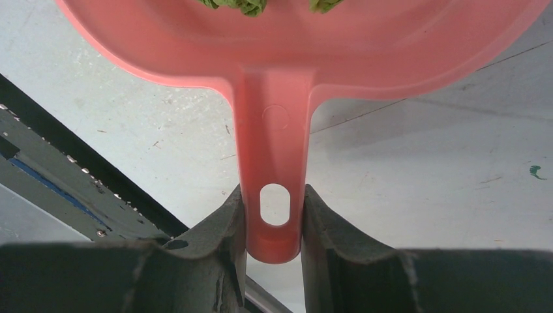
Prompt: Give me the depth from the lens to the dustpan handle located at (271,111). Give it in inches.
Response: It's about 3.8 inches away.

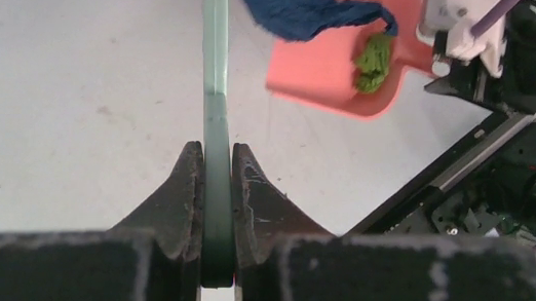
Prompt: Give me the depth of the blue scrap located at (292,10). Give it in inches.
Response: It's about 13.4 inches away.

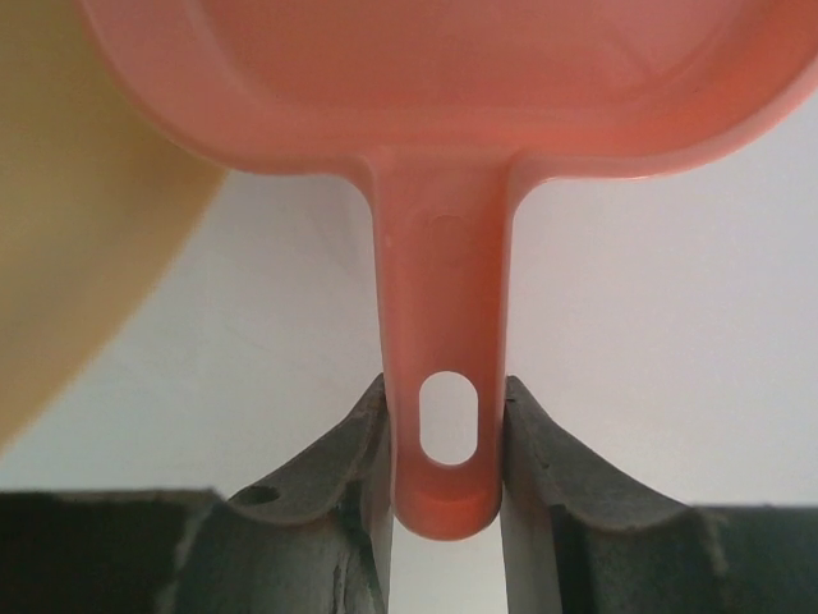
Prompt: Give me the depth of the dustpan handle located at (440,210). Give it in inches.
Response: It's about 3.7 inches away.

